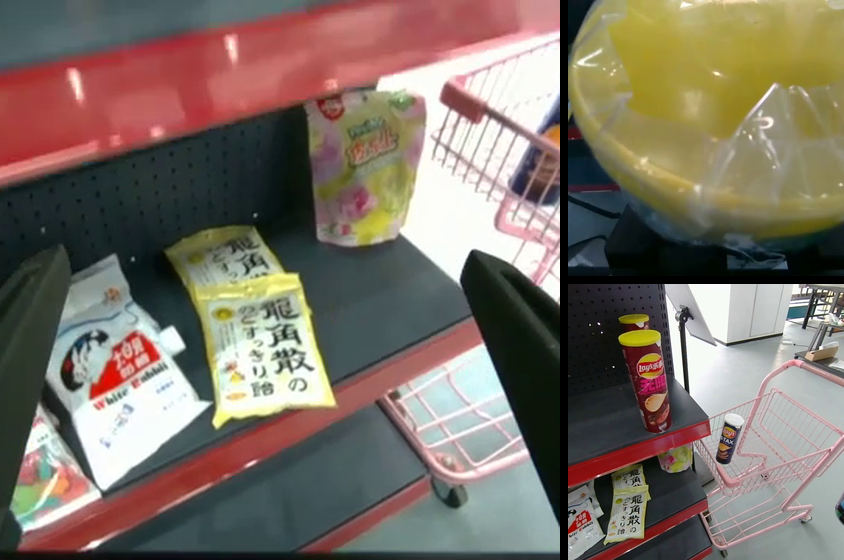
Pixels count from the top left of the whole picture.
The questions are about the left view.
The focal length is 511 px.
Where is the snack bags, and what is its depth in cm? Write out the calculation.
Pixel: (255, 344)
Endpoints: (208, 357), (312, 338)
Size in the image = sqrt((312 - 208)^2 + (357 - 338)^2) = 106 px
Actual size ≈ 12.3 cm
Depth = focal length * actual size / size in the image = 511 * 12.3 / 106 = 59.3 cm
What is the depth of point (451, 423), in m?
1.109
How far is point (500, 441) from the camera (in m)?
1.094
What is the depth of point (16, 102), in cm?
20.6
